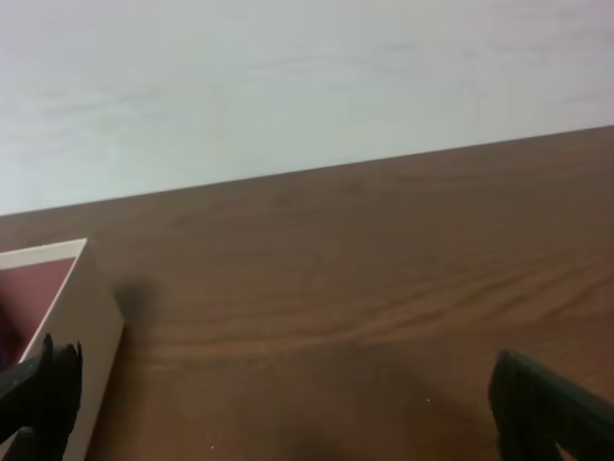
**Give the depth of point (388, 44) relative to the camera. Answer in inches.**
21.2

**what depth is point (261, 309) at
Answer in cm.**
36.9

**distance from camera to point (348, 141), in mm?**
604

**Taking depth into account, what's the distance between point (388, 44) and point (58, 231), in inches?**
19.9

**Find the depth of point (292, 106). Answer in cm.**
57.0

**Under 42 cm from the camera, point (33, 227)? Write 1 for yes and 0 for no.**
0

